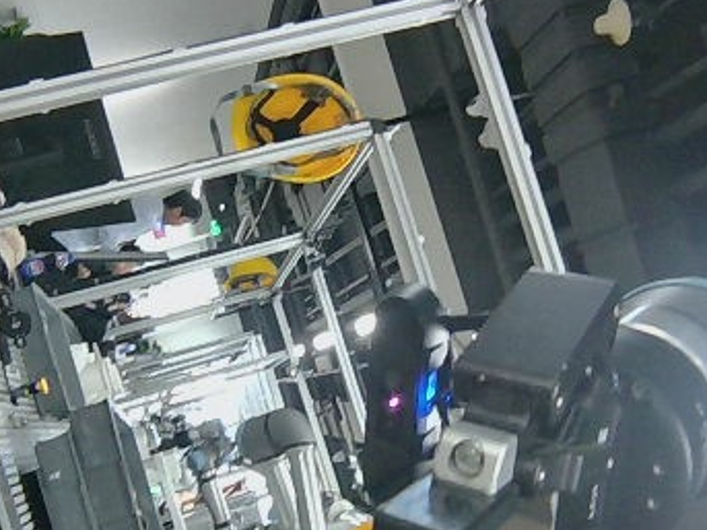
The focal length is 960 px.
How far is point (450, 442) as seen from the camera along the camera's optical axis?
0.817 ft

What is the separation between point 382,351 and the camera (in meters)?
0.381

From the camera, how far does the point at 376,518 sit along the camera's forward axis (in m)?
0.236

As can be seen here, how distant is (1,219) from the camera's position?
1.903 m

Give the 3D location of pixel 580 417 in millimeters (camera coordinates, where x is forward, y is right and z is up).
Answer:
(277, 66, -44)

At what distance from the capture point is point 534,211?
1385 mm

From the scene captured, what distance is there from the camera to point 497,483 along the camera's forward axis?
0.238 metres

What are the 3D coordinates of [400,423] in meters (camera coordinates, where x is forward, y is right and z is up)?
(0.375, 0.019, -0.063)

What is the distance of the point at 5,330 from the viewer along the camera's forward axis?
2.120 metres

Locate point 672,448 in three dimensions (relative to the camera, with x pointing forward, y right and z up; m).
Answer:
(0.305, 0.102, -0.059)

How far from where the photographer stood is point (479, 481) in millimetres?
238

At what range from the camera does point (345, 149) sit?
209.6cm
